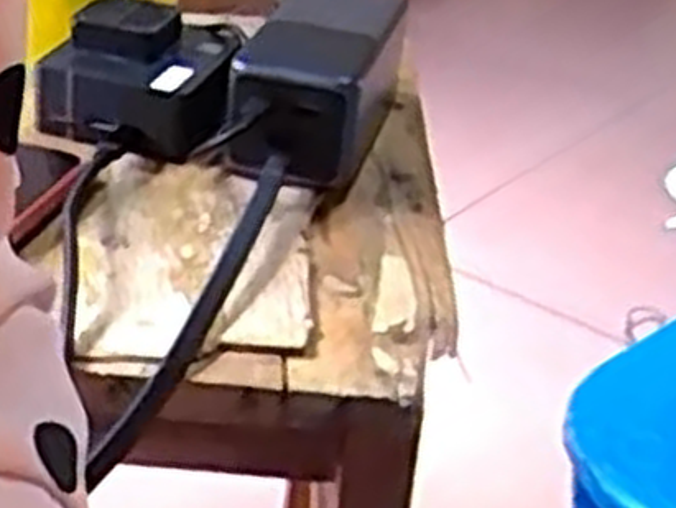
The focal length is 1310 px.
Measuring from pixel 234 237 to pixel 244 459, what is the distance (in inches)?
3.19

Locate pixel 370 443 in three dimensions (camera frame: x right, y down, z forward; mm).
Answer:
(10, 62, 433)

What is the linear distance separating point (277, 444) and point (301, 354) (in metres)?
0.031

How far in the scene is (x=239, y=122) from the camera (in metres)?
0.506

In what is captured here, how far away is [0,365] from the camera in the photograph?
0.270 metres

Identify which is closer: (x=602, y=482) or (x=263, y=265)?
(x=602, y=482)

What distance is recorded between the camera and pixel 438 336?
0.451 m

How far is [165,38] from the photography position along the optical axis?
559mm

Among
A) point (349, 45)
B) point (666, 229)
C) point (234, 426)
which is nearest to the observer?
point (234, 426)

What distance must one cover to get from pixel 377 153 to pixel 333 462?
0.577ft

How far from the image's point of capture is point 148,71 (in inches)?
21.32

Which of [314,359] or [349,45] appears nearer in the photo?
[314,359]

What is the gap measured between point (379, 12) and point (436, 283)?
0.486ft

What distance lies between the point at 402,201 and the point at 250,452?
14.6cm

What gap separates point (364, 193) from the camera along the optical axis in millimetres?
543

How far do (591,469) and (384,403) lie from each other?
0.618 ft

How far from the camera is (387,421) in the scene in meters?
0.425

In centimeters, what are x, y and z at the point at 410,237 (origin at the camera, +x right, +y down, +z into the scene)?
(2.7, -0.6, 51.0)

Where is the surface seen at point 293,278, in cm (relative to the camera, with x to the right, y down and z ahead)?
(-1.6, 0.9, 46.5)

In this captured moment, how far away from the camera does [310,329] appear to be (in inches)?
17.36

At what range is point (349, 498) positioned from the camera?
0.455 meters

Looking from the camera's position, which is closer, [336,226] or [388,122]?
[336,226]

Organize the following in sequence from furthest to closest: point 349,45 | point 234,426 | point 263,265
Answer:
point 349,45, point 263,265, point 234,426
